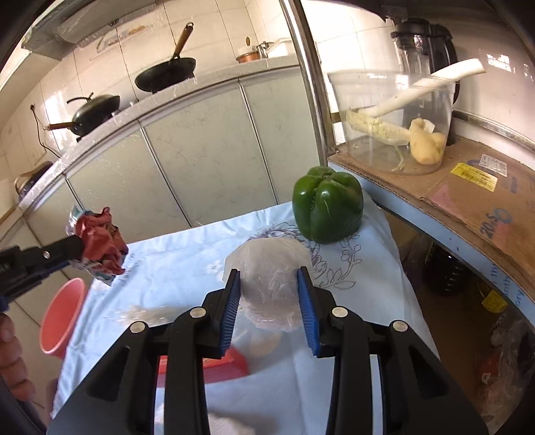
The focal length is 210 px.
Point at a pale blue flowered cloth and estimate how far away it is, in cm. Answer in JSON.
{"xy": [285, 395], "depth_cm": 12.7}
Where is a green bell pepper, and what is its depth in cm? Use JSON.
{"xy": [327, 201], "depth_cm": 20.4}
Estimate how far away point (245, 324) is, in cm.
19.7
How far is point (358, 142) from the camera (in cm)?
35.2
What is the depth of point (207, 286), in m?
0.249
